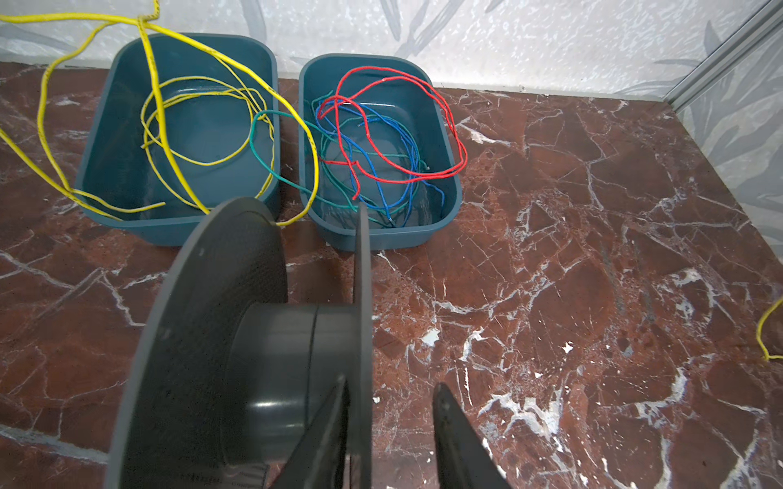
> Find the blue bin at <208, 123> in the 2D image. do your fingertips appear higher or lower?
In the 2D image, the fingertips appear lower than the blue bin at <208, 123>.
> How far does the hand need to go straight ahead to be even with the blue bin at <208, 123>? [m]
To be level with the blue bin at <208, 123>, the gripper must still advance 0.320 meters.
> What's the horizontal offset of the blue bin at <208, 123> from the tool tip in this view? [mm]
Compared with the fingertips, the blue bin at <208, 123> sits off to the side by 228 millimeters left.
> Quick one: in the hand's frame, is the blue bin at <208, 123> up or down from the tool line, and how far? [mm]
For the arm to point straight at the blue bin at <208, 123>, its up/down shift in the gripper frame is 59 millimeters up.
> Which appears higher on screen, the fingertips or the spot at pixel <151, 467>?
In the image, the fingertips appear higher than the spot at pixel <151, 467>.
